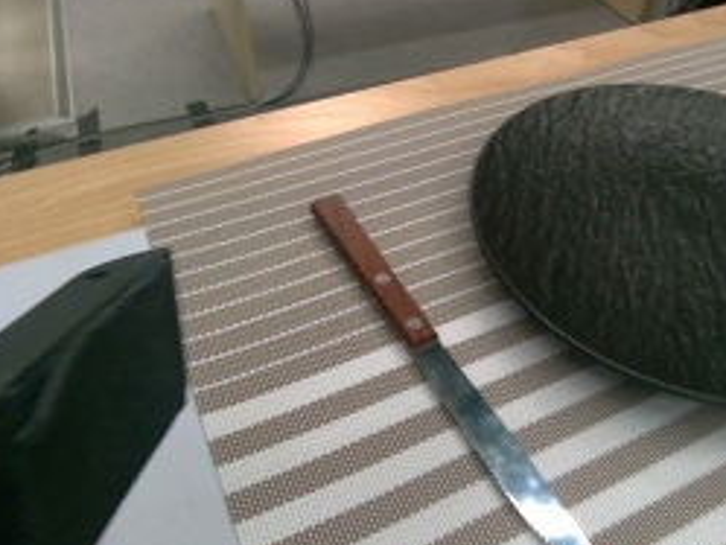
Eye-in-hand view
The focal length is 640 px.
viewer distance to the knife located at (x=453, y=383) (inches) = 9.7
closer to viewer the plate located at (x=692, y=231) vs the spot at (x=526, y=7) = plate located at (x=692, y=231)
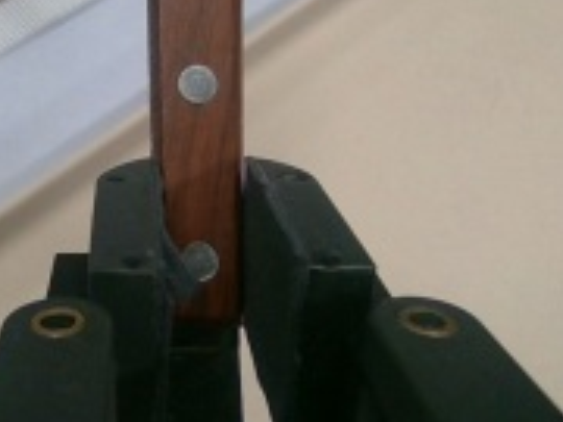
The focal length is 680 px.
viewer distance to the spot at (x=476, y=10) (inches) = 10.5
closer to viewer the riveted wooden handle located at (x=195, y=23) vs the beige tray located at (x=483, y=148) = riveted wooden handle
